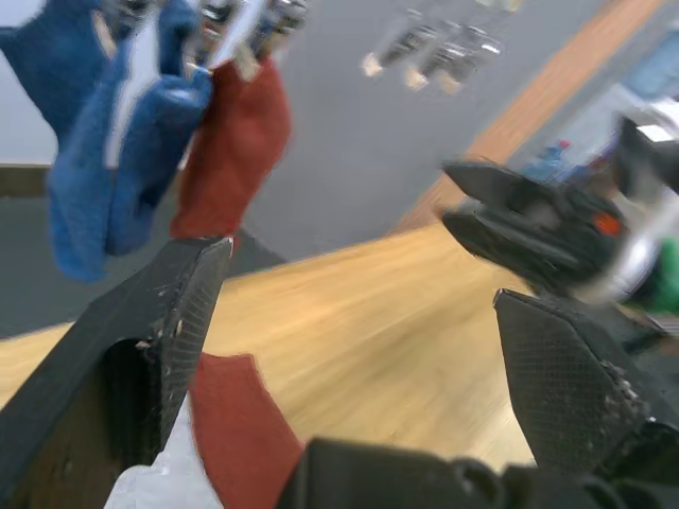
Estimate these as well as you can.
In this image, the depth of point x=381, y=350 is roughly 391 millimeters.
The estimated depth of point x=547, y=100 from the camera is 877 millimeters.
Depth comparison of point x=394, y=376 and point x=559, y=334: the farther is point x=394, y=376.
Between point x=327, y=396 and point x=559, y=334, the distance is 282 millimeters.
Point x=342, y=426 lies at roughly 323 millimeters from the camera.
